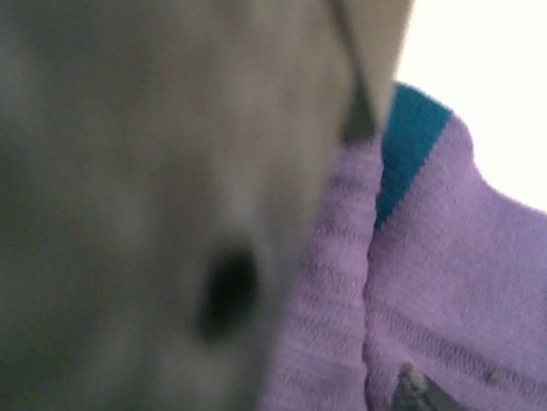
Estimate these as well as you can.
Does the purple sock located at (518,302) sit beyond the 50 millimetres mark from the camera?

yep

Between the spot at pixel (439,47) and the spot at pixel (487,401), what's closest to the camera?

the spot at pixel (487,401)

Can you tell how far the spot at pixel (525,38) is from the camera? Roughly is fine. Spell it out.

one hundred fifty-nine millimetres

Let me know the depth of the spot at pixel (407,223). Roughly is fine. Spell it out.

one hundred twenty-four millimetres

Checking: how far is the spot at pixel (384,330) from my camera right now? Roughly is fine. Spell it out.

one hundred twenty millimetres

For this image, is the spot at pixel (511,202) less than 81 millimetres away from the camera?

nope

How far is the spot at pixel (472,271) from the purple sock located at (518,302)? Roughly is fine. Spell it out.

fourteen millimetres

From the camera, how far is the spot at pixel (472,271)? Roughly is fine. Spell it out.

one hundred twenty-nine millimetres

